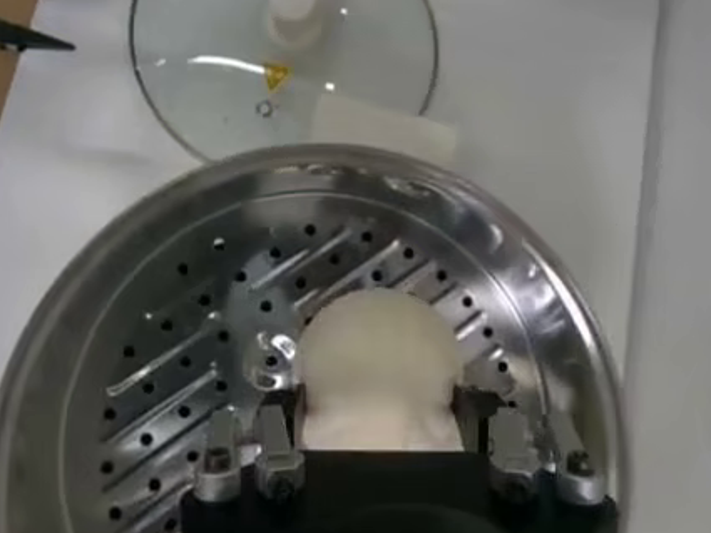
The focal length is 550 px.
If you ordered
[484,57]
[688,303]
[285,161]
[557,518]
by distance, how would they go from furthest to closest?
[484,57], [688,303], [285,161], [557,518]

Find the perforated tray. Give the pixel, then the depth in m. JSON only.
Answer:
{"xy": [148, 395], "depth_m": 0.304}

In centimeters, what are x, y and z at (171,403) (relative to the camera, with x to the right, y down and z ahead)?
(-10.3, 7.7, 30.6)

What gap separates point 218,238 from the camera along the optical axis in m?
0.321

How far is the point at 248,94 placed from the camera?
49.3cm

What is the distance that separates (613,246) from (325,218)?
0.334m

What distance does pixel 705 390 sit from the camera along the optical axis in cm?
42.9

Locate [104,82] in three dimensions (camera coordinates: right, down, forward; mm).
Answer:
(-222, -163, 482)

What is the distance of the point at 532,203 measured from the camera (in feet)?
1.722

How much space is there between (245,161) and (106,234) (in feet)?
0.239

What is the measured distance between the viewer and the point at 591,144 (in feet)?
1.789

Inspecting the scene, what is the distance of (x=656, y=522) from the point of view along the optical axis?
0.450 meters

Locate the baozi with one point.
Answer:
(382, 361)

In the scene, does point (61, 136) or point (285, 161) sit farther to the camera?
point (61, 136)

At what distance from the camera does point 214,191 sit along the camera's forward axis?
0.272m

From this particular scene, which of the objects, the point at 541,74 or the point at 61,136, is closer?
the point at 61,136

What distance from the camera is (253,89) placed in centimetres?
49.5

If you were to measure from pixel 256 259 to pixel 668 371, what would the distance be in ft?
1.224

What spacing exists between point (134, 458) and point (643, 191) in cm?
51.0
